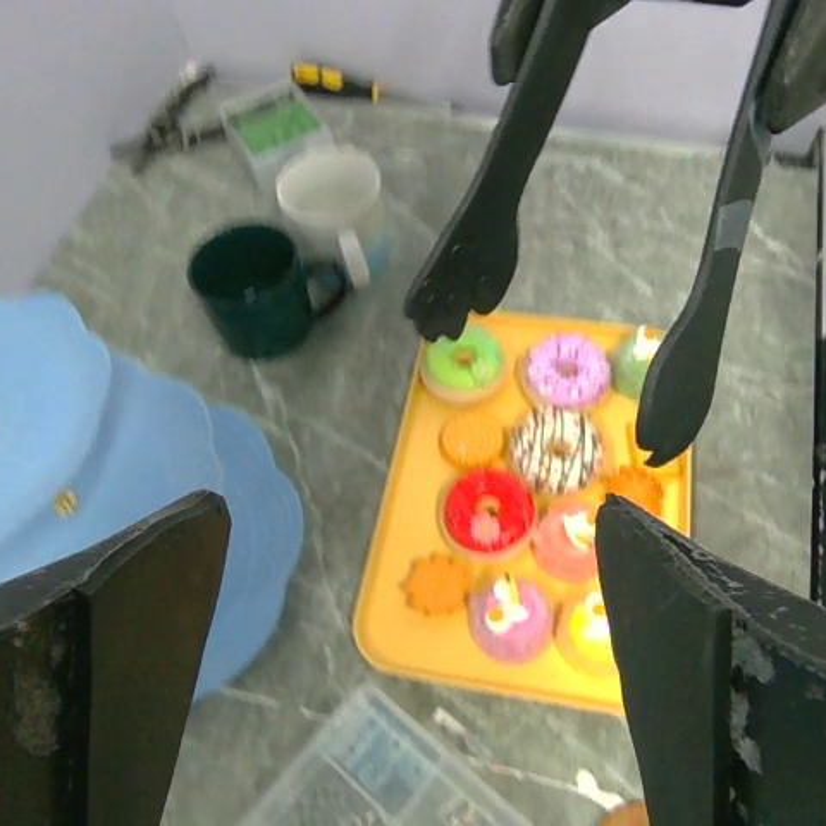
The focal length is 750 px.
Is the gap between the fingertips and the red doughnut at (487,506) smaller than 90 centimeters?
yes
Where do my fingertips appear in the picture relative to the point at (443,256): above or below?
below
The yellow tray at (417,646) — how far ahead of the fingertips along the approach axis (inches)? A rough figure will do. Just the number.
5
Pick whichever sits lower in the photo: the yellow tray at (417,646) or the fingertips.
the yellow tray at (417,646)
